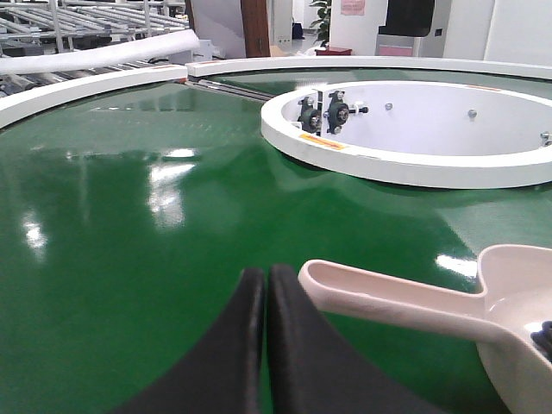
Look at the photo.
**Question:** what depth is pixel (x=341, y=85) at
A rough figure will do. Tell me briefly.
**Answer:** Around 107cm.

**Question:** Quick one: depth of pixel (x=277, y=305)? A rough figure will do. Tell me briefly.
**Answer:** It's about 10cm away.

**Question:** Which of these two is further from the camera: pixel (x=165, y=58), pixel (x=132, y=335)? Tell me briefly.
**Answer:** Pixel (x=165, y=58) is the more distant one.

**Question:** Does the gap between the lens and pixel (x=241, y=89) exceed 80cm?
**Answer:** Yep

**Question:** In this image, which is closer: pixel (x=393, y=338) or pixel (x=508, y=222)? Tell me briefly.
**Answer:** I'd say pixel (x=393, y=338).

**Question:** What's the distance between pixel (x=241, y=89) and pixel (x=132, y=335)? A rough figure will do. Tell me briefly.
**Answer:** The distance is about 99cm.

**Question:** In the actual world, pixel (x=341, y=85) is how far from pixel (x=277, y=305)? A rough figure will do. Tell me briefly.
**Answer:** approx 102cm

